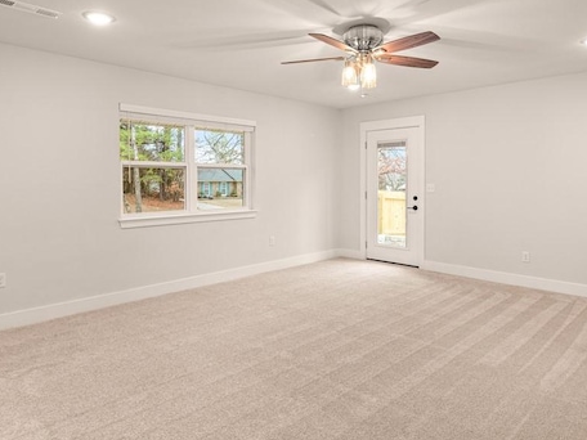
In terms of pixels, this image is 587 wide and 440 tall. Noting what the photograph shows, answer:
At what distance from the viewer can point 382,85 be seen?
5.18 metres

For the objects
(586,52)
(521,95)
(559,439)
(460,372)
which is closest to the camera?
(559,439)

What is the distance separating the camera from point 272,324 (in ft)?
12.4

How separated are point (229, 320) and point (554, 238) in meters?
3.72

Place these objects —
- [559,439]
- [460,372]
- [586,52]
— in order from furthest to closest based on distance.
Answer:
1. [586,52]
2. [460,372]
3. [559,439]

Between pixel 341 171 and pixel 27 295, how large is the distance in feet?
15.1

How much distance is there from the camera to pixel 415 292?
188 inches

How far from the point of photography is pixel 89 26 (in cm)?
330

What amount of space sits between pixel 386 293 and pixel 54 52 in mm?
4023

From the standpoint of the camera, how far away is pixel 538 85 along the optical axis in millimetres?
4799

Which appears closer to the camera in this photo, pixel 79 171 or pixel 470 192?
pixel 79 171

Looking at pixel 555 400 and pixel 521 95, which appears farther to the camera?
pixel 521 95

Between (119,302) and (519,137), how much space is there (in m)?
4.86

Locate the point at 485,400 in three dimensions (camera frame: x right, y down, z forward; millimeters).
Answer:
(1107, 1037, 2429)

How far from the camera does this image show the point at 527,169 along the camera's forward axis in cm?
496

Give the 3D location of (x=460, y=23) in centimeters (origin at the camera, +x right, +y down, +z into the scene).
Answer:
(124, -146, 313)

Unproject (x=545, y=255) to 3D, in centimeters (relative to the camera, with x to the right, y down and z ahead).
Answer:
(292, 41, 486)

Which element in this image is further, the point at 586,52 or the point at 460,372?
the point at 586,52

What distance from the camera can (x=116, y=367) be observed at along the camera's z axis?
2.96 meters

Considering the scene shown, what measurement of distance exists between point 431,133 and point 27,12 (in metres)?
4.63

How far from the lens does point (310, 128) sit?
6466 mm

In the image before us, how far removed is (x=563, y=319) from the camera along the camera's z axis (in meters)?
3.80

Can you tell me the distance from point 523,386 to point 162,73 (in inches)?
173
